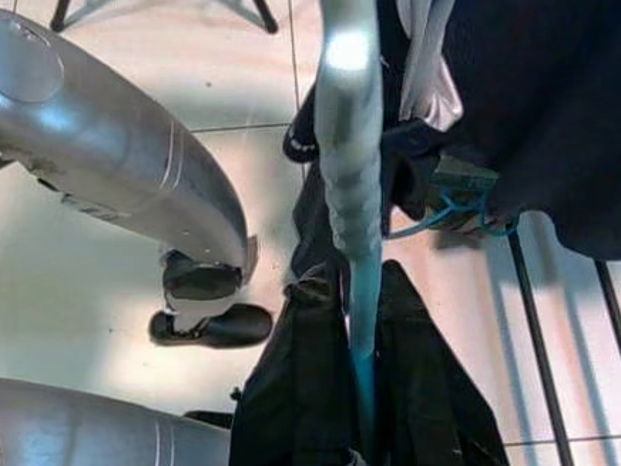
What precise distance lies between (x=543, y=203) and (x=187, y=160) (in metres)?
0.34

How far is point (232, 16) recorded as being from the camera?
1.07 metres

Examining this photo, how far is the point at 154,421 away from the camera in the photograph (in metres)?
0.36

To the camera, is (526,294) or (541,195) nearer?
(541,195)

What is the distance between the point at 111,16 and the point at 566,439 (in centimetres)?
104.9

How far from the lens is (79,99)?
33.7 cm

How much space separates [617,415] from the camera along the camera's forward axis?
79.4cm

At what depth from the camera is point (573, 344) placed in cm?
82.8

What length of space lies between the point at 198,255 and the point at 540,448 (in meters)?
0.56

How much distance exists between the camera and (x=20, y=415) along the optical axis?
10.88 inches

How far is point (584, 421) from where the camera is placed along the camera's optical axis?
794 millimetres

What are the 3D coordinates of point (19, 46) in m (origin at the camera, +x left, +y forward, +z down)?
(0.162, 0.310, -0.104)

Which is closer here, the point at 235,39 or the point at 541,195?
the point at 541,195

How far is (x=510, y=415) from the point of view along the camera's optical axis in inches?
31.54

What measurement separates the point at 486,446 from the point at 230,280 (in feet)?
1.62

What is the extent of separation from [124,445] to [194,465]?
6.7 centimetres

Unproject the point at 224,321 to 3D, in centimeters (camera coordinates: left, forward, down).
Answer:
(11.9, 79.3, 12.2)

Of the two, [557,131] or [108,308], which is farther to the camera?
[108,308]

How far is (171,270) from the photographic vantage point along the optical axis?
0.54m

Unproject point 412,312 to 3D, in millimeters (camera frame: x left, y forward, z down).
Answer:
(-14, 82, 11)

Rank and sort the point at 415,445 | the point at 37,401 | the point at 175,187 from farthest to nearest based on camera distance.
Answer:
the point at 175,187 > the point at 37,401 > the point at 415,445

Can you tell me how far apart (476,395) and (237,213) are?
44.3 cm

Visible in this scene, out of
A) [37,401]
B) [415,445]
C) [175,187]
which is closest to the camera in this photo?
[415,445]
